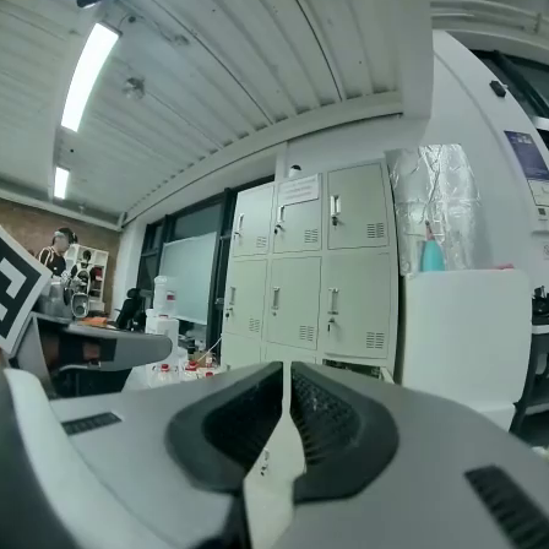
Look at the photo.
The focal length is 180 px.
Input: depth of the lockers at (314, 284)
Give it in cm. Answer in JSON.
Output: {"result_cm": 77.5}
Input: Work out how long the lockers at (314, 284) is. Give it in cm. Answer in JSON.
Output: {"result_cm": 39.3}
